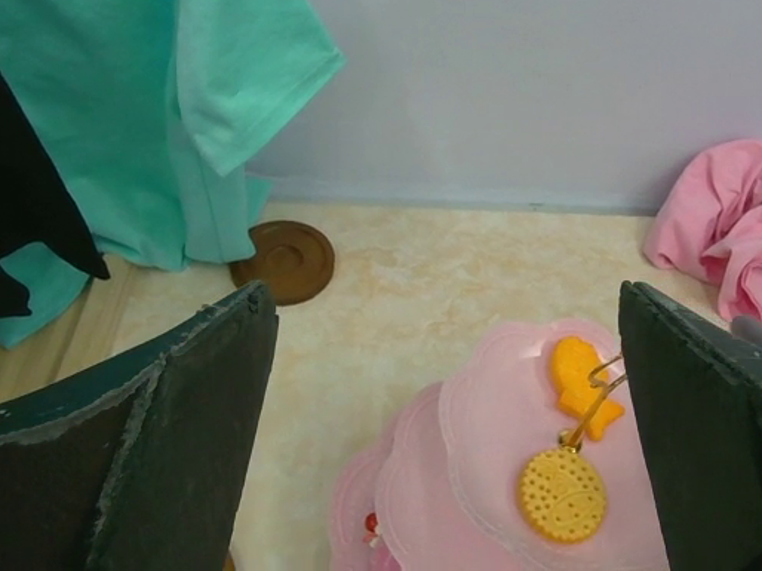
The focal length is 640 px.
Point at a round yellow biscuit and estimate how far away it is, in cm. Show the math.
Location: (559, 481)
Opposite edges: (532, 526), (592, 467)
Apparent size = √((592 − 532)² + (526 − 467)²) = 84 px
True size ≈ 4.6 cm
Depth = focal length × true size ÷ apparent size = 640 × 4.6 ÷ 84 = 35.0 cm
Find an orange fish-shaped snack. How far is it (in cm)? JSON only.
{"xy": [572, 359], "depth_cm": 38.5}
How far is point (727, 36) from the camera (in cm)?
70.3
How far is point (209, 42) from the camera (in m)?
0.407
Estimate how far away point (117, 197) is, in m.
0.601
